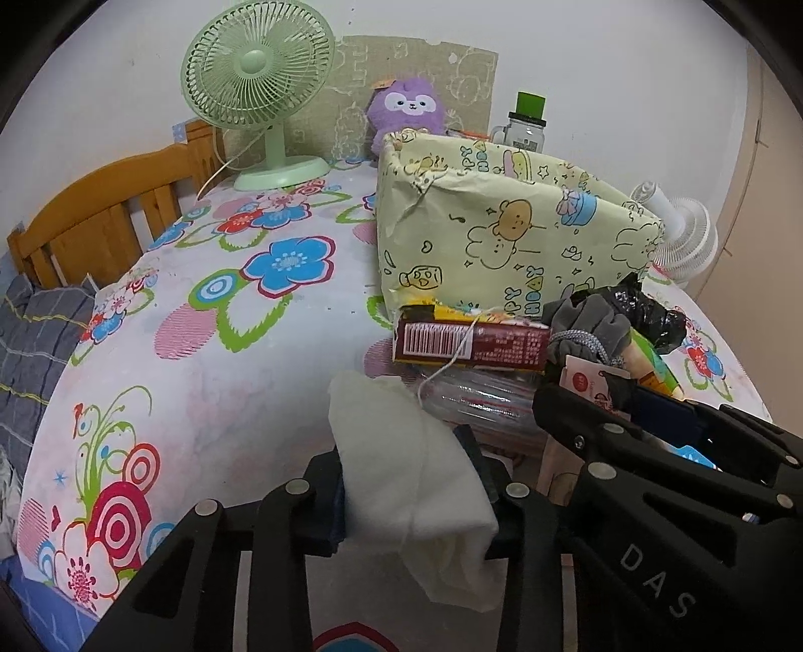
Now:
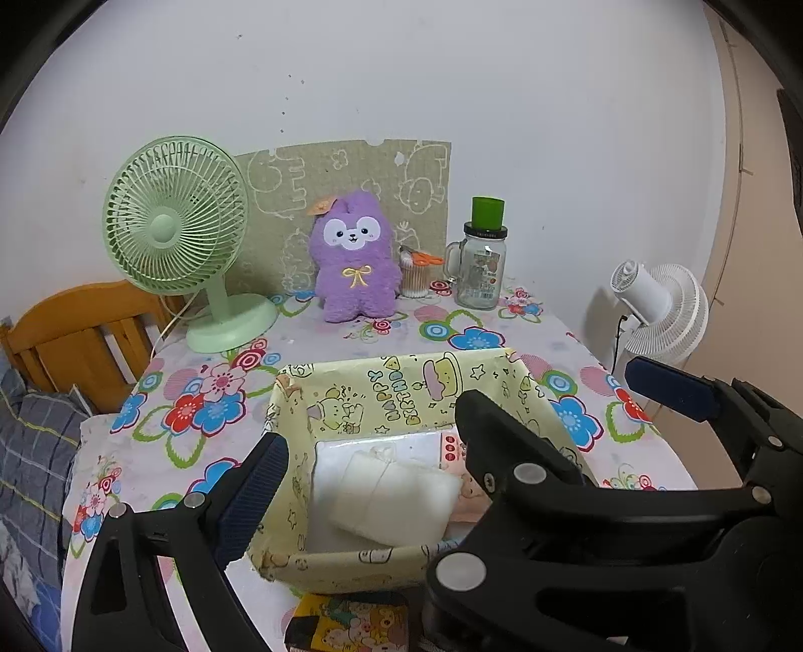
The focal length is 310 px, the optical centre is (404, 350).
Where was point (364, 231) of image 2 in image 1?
[422, 104]
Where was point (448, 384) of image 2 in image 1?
[521, 174]
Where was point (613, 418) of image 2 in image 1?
hidden
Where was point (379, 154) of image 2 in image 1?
[436, 51]
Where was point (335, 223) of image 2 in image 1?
[395, 95]
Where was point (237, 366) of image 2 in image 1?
[296, 193]
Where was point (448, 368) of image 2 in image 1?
[522, 161]
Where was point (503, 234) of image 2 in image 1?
[542, 124]
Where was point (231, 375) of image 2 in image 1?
[291, 197]
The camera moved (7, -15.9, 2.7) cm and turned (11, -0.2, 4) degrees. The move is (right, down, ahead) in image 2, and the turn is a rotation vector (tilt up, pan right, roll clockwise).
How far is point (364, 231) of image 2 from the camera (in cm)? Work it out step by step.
Match in image 1: (422, 104)
Lens distortion: too large to triangulate
Depth by eye ≈ 46.2 cm
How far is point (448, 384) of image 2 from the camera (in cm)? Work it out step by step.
Match in image 1: (521, 174)
Lens distortion: too large to triangulate
Depth by eye ≈ 25.7 cm
